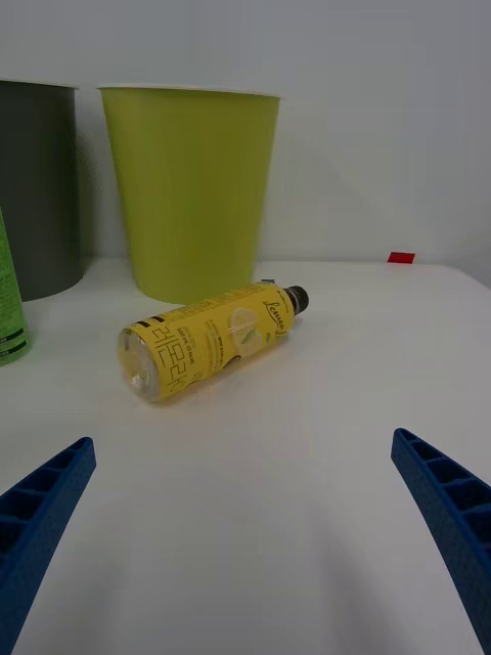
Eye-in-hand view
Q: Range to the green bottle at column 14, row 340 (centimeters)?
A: About 35.8cm
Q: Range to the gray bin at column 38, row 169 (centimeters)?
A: About 42.2cm
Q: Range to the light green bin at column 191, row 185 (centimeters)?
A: About 41.1cm
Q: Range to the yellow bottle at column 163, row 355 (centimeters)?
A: About 29.4cm
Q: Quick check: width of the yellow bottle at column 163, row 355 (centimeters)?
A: About 5.5cm
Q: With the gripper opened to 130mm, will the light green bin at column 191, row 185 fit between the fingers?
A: No
